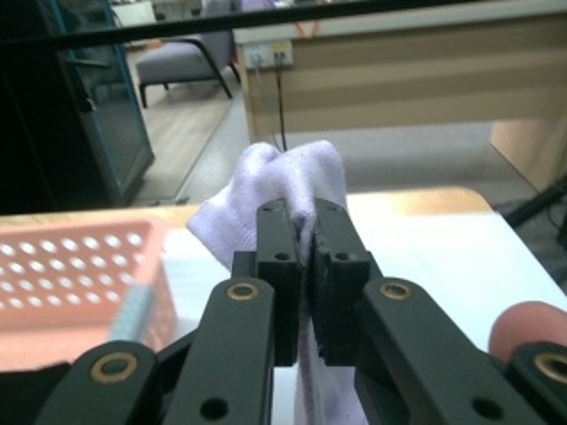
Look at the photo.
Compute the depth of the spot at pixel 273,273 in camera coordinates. 0.08 meters
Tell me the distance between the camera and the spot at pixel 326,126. 1.49 meters
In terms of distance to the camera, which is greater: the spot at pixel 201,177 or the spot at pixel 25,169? the spot at pixel 201,177
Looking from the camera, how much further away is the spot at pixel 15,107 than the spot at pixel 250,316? 1.09 meters
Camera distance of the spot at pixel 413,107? 1.45 meters
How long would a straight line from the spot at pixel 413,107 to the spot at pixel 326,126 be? 0.32 meters
